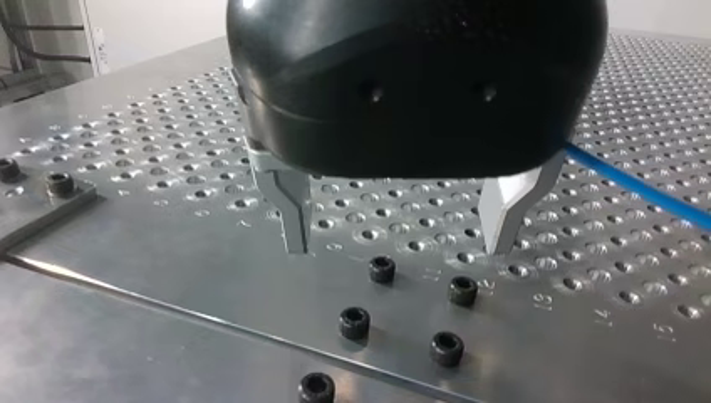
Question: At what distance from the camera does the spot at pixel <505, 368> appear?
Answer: It's about 15 cm away.

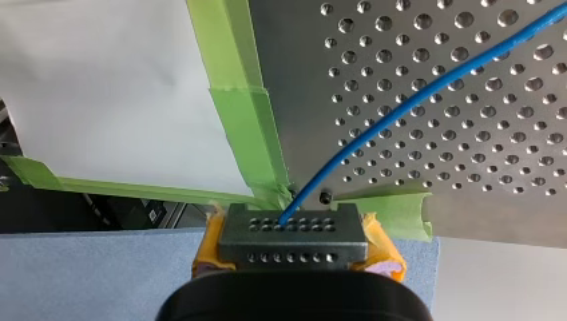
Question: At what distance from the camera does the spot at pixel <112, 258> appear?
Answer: It's about 43 cm away.

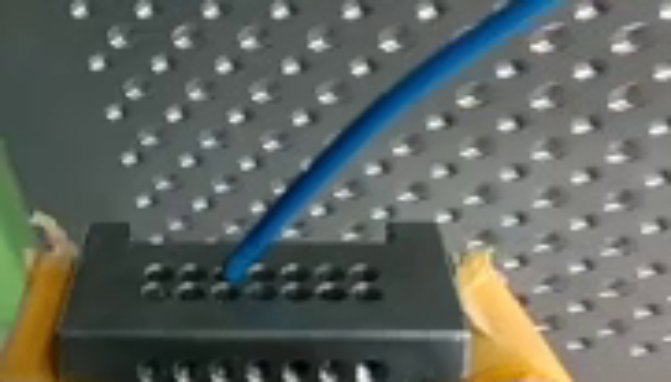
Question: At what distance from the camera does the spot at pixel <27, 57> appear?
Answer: It's about 33 cm away.

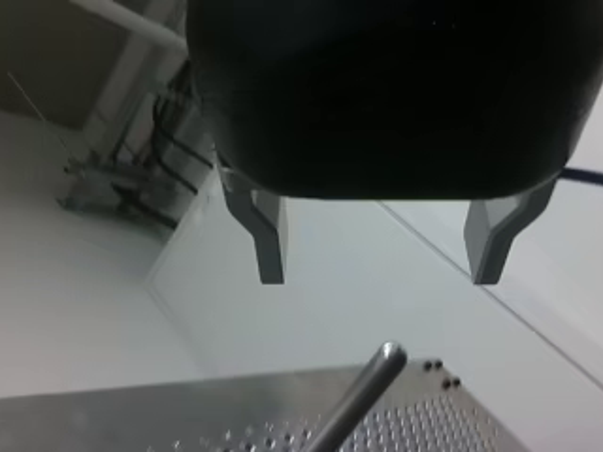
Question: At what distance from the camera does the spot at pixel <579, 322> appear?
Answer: It's about 124 cm away.

